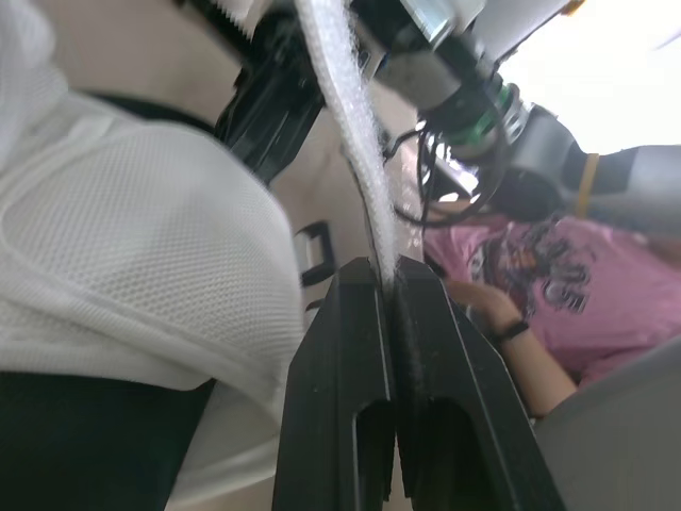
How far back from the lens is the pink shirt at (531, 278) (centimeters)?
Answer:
83.9 cm
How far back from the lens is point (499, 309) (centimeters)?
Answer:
72.8 cm
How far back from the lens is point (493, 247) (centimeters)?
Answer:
89.6 cm
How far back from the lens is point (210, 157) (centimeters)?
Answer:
12.9 cm
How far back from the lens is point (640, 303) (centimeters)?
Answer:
77.4 cm
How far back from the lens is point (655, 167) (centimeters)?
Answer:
28.5 cm
